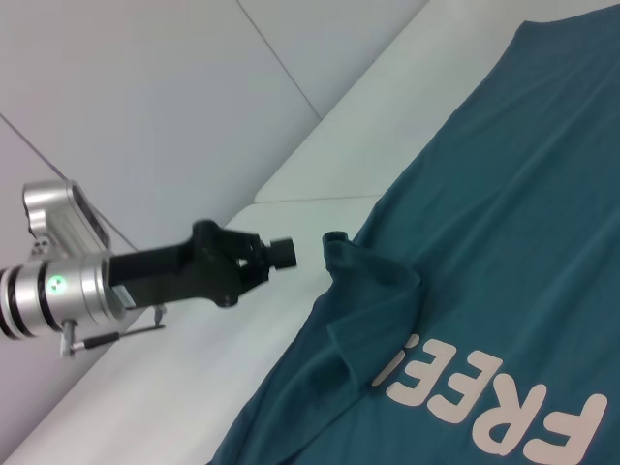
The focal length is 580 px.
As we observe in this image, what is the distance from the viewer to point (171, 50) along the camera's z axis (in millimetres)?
899

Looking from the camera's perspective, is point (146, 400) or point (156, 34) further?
point (156, 34)

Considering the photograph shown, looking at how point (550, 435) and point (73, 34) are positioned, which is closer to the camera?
point (550, 435)

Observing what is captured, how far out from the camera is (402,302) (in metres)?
0.468

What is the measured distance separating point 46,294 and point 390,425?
10.92 inches

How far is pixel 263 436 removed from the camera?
46.3 centimetres

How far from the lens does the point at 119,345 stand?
0.833 metres

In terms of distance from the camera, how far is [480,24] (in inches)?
34.93

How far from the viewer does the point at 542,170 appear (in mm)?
509

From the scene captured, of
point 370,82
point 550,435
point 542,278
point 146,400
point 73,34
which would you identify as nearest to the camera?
point 550,435

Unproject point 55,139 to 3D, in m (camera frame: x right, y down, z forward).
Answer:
(-0.362, -0.133, 0.824)

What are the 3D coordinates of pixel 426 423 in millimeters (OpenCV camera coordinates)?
(71, 122, 380)

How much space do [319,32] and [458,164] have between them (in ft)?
1.765

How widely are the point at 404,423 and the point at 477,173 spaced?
27.4 cm

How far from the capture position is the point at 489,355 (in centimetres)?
39.0

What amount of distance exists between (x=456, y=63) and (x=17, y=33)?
1.947ft

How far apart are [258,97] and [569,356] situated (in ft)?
2.448

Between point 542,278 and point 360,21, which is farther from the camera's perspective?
point 360,21

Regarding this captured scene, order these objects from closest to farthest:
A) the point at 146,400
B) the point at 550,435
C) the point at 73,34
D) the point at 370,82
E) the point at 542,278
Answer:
the point at 550,435 → the point at 542,278 → the point at 146,400 → the point at 73,34 → the point at 370,82

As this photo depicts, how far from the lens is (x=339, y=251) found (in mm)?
565

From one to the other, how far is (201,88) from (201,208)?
0.190 meters

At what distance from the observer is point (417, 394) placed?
1.325ft

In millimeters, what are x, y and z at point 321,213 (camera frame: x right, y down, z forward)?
(6, -26, 738)
